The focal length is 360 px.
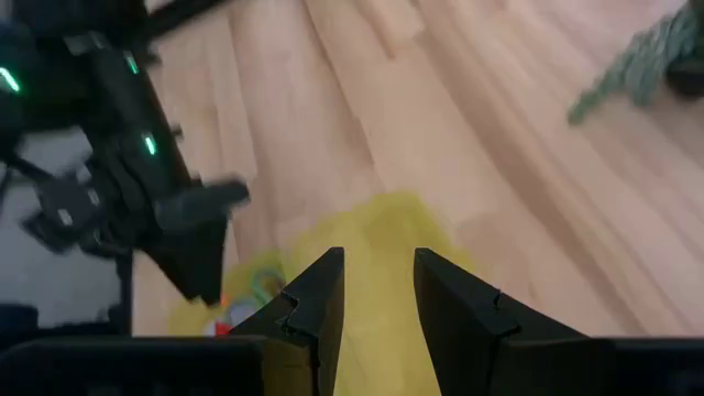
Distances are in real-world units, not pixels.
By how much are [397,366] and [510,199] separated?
18.8cm

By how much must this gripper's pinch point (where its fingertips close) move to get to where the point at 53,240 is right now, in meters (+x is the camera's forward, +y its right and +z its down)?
(0.115, -0.199, 0.006)

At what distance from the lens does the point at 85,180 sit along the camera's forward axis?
0.23 m

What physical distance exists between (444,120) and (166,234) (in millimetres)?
304

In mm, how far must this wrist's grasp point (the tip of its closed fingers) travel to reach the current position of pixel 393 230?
258

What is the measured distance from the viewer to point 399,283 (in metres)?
0.34

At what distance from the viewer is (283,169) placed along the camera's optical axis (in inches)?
17.49

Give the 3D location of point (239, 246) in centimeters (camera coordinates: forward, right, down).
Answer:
(41.6, -12.9, 5.3)

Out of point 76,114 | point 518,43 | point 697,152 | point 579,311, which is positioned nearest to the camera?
point 76,114

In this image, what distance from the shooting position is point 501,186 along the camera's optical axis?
0.35 m

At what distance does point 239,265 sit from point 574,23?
47.3cm

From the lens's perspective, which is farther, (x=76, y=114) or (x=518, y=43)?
(x=518, y=43)

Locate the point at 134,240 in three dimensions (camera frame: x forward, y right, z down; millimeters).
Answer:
(268, -163, 29)

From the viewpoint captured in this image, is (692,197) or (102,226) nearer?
(102,226)

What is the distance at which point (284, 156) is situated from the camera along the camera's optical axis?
45.4cm

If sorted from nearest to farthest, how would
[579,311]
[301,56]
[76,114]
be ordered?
[76,114] → [579,311] → [301,56]

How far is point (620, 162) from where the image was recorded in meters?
0.33

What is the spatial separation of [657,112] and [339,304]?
0.40 metres

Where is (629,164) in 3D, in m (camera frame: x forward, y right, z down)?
(0.322, 0.256, -0.034)

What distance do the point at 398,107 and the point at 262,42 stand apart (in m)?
0.28

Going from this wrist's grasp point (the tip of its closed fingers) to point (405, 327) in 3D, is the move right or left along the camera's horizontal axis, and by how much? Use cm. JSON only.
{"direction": "right", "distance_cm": 4.0}

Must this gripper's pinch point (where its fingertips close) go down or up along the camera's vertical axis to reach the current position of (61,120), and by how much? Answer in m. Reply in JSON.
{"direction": "up", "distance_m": 0.071}

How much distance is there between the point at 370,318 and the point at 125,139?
25.0 cm

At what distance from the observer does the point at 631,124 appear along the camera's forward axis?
0.34 metres

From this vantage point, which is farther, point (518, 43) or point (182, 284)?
point (518, 43)

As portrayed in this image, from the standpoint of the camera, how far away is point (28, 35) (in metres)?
0.21

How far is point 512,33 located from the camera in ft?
1.39
